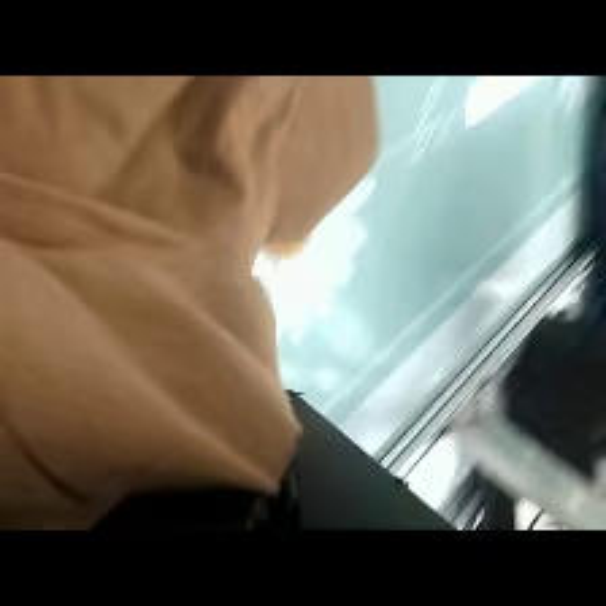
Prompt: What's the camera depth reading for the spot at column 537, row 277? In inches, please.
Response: 22.1 inches

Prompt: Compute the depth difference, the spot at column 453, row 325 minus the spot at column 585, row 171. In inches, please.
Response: -4.2 inches

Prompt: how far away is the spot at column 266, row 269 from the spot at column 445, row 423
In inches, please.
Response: 10.0 inches

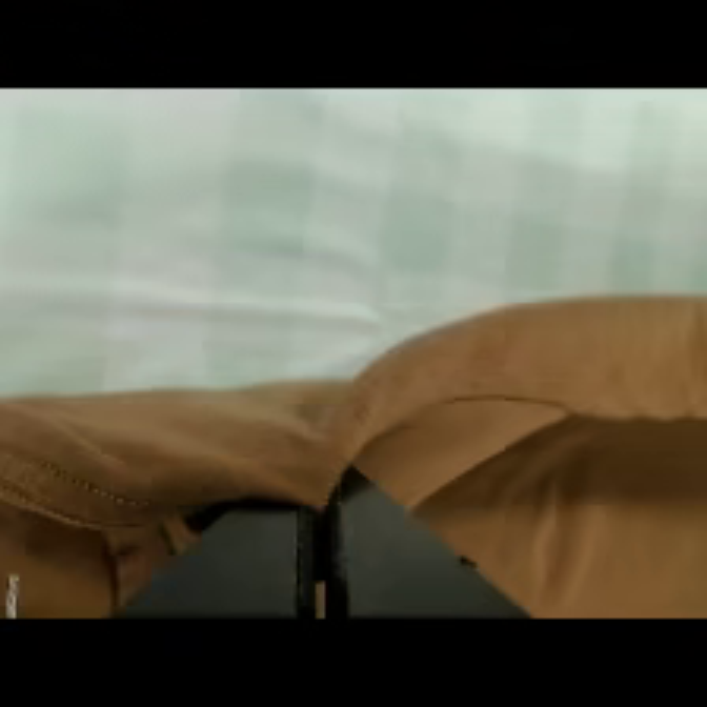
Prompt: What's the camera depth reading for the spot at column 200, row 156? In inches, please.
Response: 11.5 inches

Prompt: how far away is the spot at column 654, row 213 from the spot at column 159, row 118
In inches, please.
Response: 11.5 inches

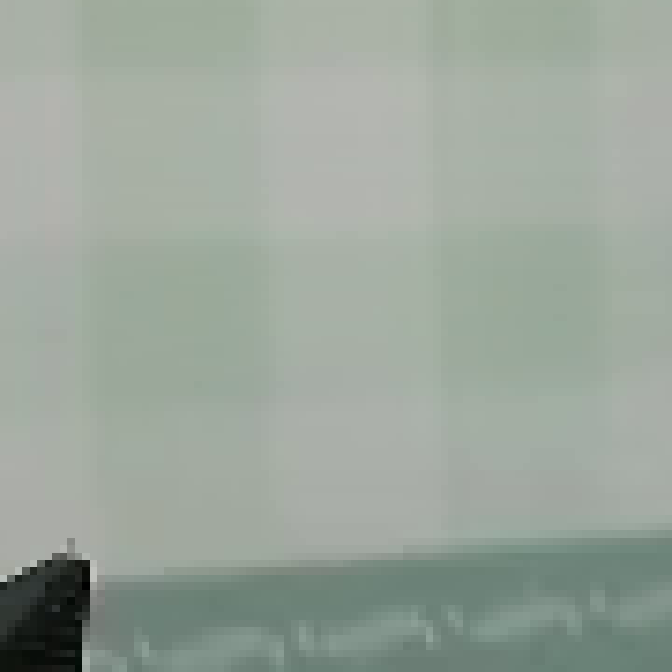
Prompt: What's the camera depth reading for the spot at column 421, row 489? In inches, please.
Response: 16.0 inches

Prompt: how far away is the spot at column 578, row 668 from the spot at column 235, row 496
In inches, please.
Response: 3.6 inches

